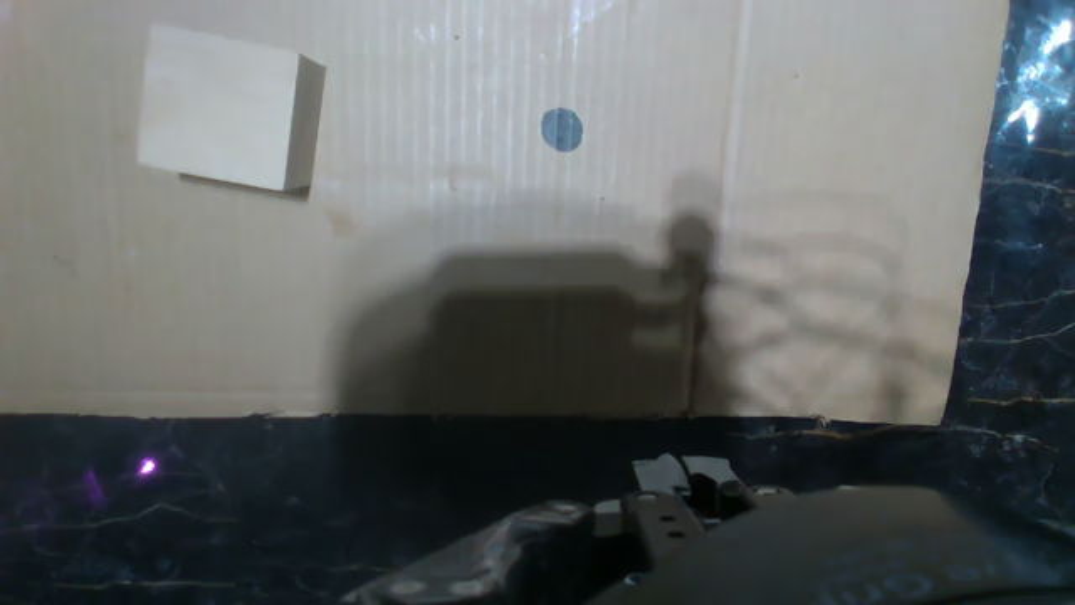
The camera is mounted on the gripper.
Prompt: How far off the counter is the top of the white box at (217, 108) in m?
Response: It reaches 0.063 m.

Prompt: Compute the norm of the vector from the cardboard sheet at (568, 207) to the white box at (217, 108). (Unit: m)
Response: ~0.171 m

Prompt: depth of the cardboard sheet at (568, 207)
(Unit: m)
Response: 0.398 m.

